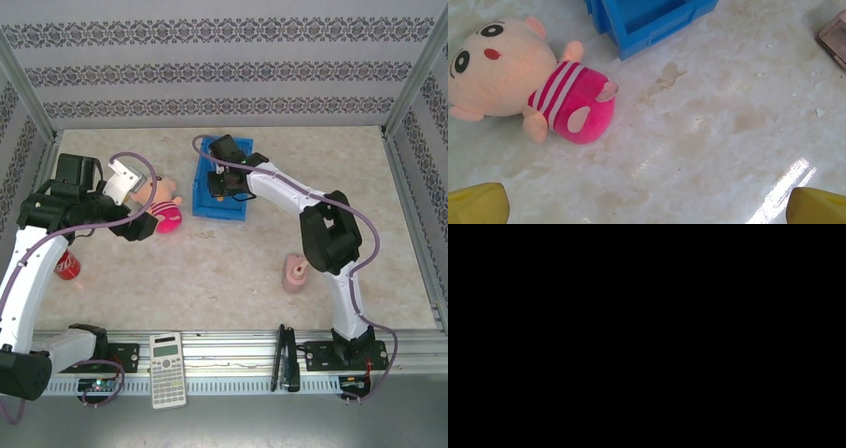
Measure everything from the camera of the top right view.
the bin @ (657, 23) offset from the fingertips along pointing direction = 28.5 cm.
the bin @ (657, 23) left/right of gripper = Right.
